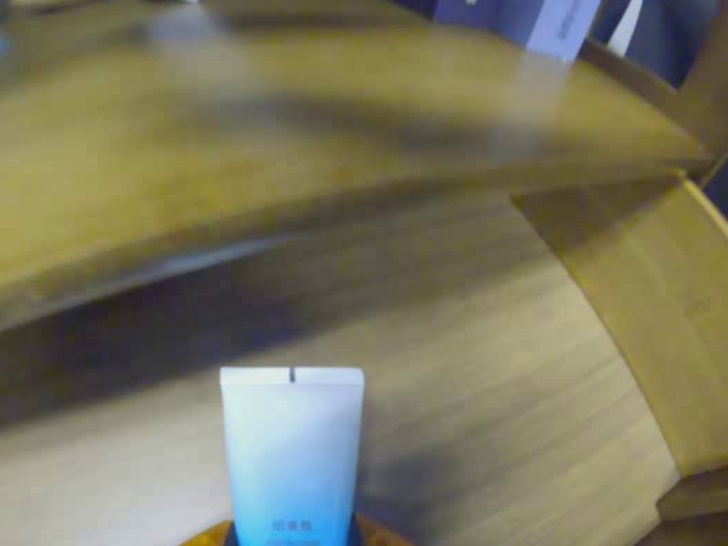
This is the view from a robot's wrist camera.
From the look of it, the wooden countertop seen at (176, 145) is 0.100 metres from the camera.
In camera coordinates, the white-to-blue squeeze tube seen at (291, 493) has a depth of 0.109 metres.
From the lens, the spot at pixel (402, 315) is about 0.212 metres away.
When the spot at pixel (132, 261) and the spot at pixel (659, 373) are compared by camera distance, the farther is the spot at pixel (659, 373).
